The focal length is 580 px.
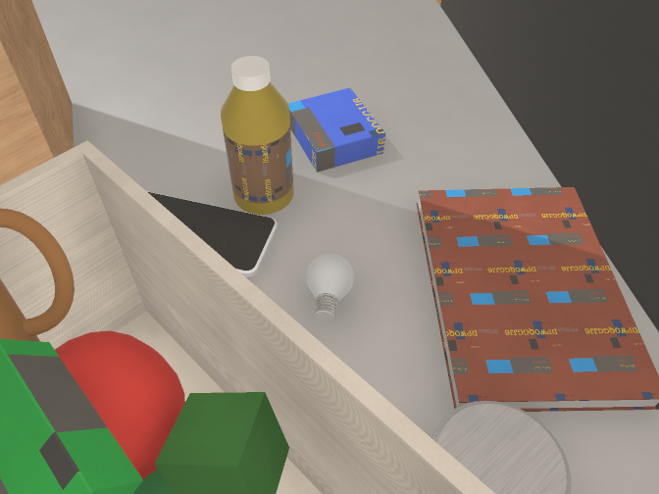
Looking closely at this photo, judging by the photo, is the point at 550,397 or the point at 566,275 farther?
the point at 566,275

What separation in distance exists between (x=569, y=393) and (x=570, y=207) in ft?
0.61

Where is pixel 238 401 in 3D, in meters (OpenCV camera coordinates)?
(-0.043, 0.074, 0.276)

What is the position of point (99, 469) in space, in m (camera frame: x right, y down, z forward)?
(-0.084, 0.082, 0.210)

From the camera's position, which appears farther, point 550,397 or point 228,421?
point 550,397

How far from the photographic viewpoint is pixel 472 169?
0.59 metres

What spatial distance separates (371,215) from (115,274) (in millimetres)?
238

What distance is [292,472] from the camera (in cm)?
38.7

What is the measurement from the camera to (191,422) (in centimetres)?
27.2

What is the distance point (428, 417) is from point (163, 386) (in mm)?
208

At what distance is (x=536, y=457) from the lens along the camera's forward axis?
0.36 metres

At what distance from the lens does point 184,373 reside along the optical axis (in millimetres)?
433

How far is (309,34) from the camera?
755mm

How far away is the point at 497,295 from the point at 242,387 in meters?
0.22

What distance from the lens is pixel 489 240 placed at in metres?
0.50

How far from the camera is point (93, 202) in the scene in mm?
369

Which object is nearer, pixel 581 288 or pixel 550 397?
pixel 550 397
